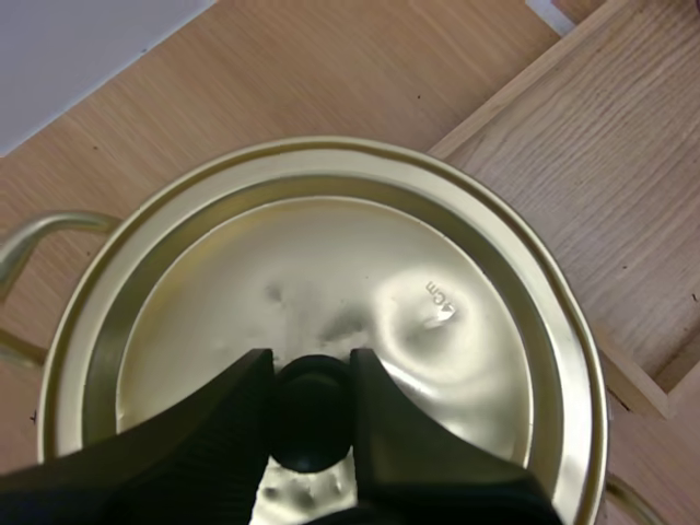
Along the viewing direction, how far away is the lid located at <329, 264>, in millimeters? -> about 141 millimeters
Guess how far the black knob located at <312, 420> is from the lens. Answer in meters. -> about 0.116 meters
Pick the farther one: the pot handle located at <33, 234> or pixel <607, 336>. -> pixel <607, 336>
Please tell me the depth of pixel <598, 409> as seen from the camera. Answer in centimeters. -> about 13.1 centimeters
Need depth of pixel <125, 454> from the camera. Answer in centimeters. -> about 6.9 centimeters
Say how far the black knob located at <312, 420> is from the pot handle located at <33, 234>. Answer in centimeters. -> about 9.7 centimeters
